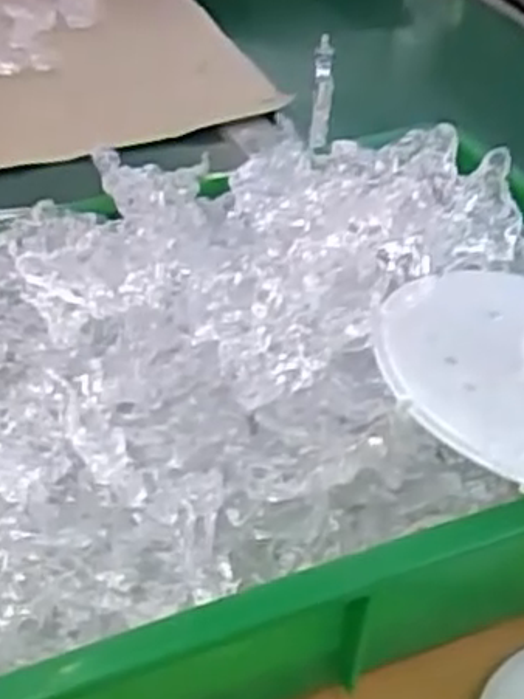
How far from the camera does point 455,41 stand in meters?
1.457

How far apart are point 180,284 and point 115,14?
0.603 m

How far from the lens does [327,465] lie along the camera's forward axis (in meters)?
0.378

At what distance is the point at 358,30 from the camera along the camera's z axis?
3.790 feet

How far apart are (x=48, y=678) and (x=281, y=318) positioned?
7.09 inches

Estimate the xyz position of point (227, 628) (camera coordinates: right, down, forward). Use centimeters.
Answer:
(-1.2, 9.2, 31.7)

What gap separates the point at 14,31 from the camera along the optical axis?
2.961 ft

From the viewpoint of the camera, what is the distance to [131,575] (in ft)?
1.168

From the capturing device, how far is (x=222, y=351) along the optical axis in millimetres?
414

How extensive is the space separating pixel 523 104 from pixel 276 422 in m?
1.179

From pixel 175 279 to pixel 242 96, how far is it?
441 mm

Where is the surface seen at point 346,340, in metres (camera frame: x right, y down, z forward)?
(0.033, -0.003, 0.404)

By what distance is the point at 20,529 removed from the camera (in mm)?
360

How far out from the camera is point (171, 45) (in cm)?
88.7

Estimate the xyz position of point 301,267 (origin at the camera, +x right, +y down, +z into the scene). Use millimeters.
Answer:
(15, -34, 416)

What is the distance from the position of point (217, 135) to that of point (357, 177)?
31.6 cm

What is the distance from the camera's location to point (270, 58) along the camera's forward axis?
1090 mm

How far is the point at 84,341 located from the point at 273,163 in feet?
0.410
